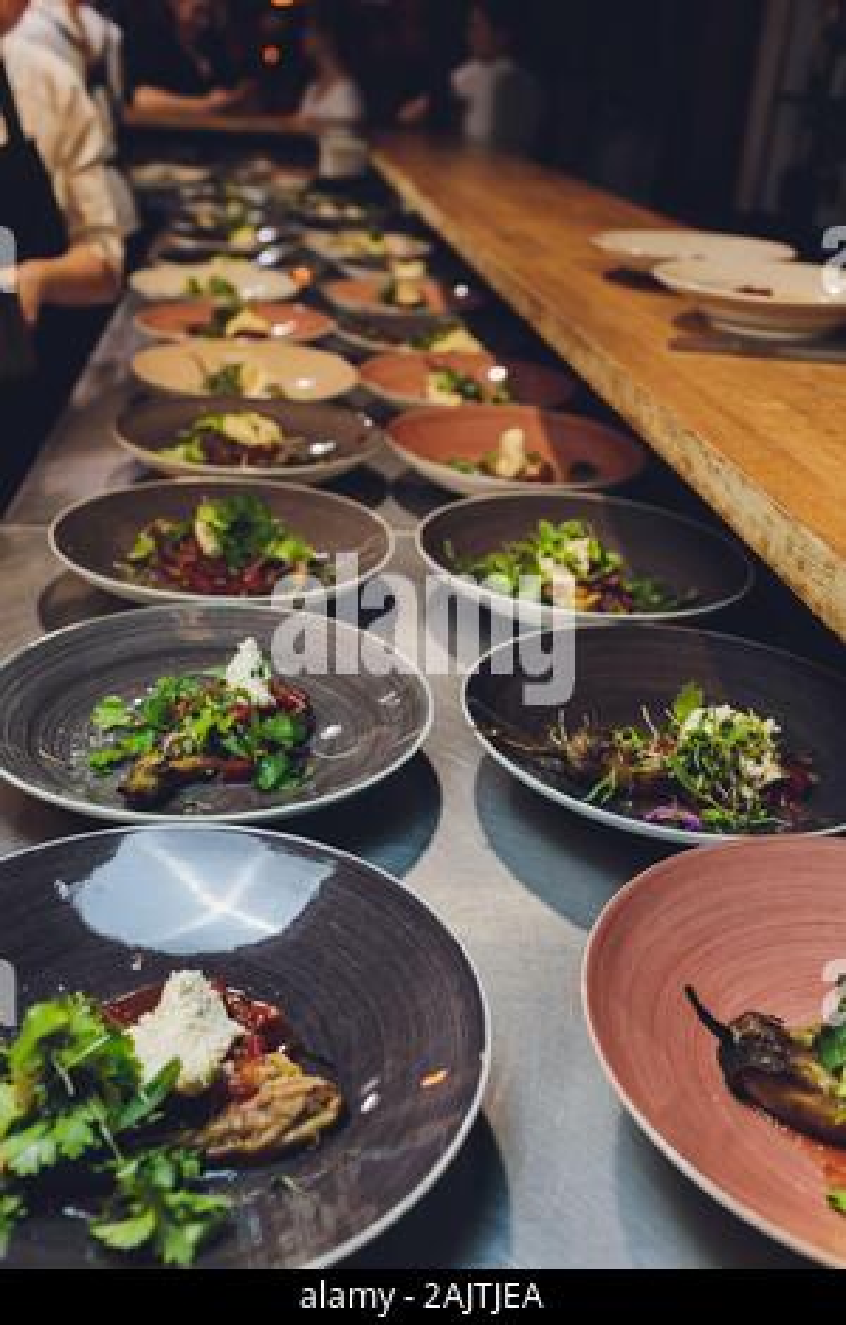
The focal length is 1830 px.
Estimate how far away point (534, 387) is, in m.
1.988
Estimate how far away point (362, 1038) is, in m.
1.073
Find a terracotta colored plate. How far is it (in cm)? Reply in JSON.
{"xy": [542, 438], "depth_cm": 182.3}
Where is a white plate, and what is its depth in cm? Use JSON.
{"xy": [260, 353], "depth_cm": 201.3}
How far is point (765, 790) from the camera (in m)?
1.245
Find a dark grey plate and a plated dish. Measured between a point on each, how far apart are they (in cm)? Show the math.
Dark grey plate: at (179, 500), depth ≈ 161.4 cm
Plated dish: at (221, 542), depth ≈ 150.6 cm
Difference in the image plane ≈ 6.6 cm
Depth difference = 161.4 - 150.6 = 10.8 cm
Straight-line distance = sqrt(difference in the image plane^2 + depth difference^2) = sqrt(6.6^2 + 10.8^2) = 12.7 cm
